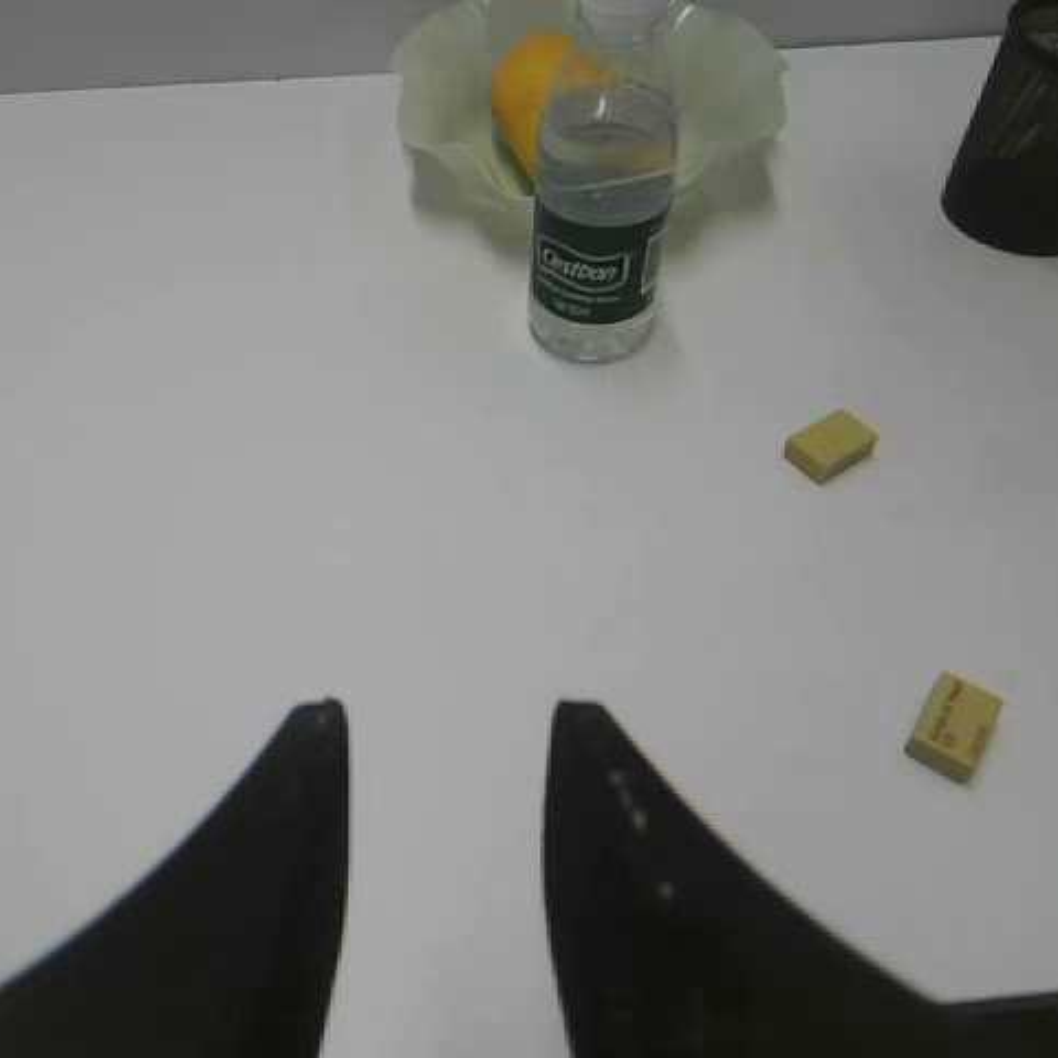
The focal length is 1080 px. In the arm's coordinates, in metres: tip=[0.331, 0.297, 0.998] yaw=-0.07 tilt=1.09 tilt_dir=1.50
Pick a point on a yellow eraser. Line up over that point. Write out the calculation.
Yellow eraser: at (957, 721)
Spot straight below the gripper: below the picture
Gap right in the picture ≈ 0.178 m
Gap up in the picture ≈ 0.128 m
Picture right, in the arm's axes = (cos(yaw), sin(yaw)) = (cos(-0.07), sin(-0.07)) = (0.998, -0.070)
Picture up, in the arm's axes = (-sin(yaw), cos(yaw)) = (0.070, 0.998)
Move = gap right × picture right + gap up × picture up = 0.178 × (0.998, -0.070) + 0.128 × (0.070, 0.998) = (0.187, 0.115) m
Target = tip + move = (0.331, 0.297) + (0.187, 0.115) = (0.518, 0.412) m
Distance to move = √(0.187² + 0.115²) = 0.220 m
Lined up to begin with (within 0.02 m)? 0.220 ≥ 0.02, so no
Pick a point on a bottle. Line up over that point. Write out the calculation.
Bottle: at (609, 120)
Spot straight below the gripper: below the picture
Gap right in the picture ≈ 0.070 m
Gap up in the picture ≈ 0.333 m
Picture right, in the arm's axes = (cos(yaw), sin(yaw)) = (cos(-0.07), sin(-0.07)) = (0.998, -0.070)
Picture up, in the arm's axes = (-sin(yaw), cos(yaw)) = (0.070, 0.998)
Move = gap right × picture right + gap up × picture up = 0.070 × (0.998, -0.070) + 0.333 × (0.070, 0.998) = (0.093, 0.327) m
Target = tip + move = (0.331, 0.297) + (0.093, 0.327) = (0.424, 0.624) m
Distance to move = √(0.093² + 0.327²) = 0.340 m
Lined up to begin with (within 0.02 m)? 0.340 ≥ 0.02, so no
